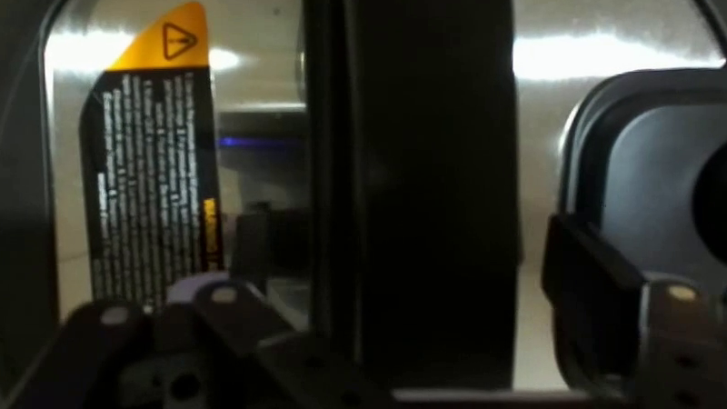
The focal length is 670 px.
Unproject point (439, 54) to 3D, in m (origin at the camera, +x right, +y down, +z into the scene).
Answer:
(0.015, -0.029, 0.132)

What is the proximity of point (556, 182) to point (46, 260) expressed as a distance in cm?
13.6

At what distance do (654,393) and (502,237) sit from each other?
0.048 m

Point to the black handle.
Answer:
[432, 86]

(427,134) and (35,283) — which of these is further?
(35,283)

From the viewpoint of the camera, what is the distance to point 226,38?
16.1 centimetres

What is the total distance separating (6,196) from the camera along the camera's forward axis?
0.164m

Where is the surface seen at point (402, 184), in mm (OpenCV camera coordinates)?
(7, -4, 132)

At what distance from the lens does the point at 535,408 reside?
97 millimetres

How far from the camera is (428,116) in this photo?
132 millimetres

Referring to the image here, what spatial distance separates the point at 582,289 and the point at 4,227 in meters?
0.141

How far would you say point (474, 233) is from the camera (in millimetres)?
135

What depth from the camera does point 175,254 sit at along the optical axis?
166 millimetres

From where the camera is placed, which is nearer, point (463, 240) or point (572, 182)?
point (463, 240)

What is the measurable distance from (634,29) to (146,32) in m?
0.128

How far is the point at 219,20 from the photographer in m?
0.161

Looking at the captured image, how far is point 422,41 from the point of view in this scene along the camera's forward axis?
132 millimetres

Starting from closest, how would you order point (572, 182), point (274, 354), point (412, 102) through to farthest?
point (274, 354) → point (412, 102) → point (572, 182)
